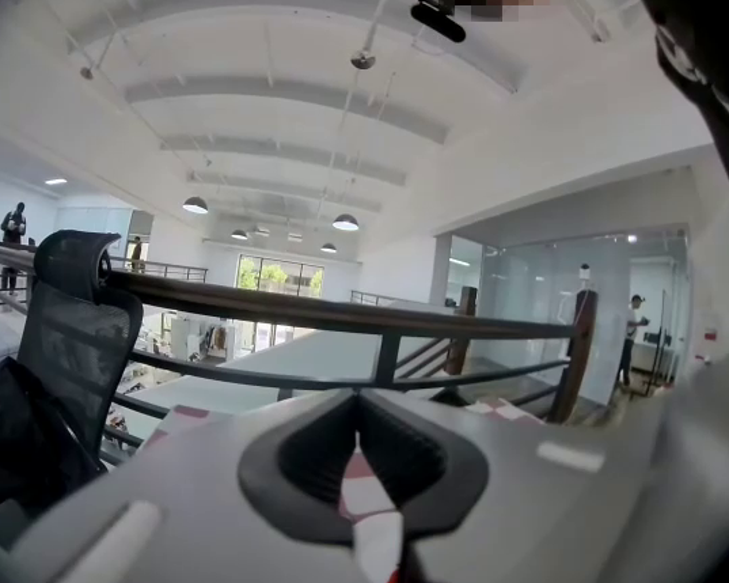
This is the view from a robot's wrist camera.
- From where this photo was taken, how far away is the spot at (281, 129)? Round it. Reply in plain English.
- Depth: 2.7 m.
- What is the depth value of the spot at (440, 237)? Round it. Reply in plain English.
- I'd estimate 3.4 m.
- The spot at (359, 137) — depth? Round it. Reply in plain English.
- It's 2.9 m away.
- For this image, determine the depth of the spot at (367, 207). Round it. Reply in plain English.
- 4.8 m, roughly.
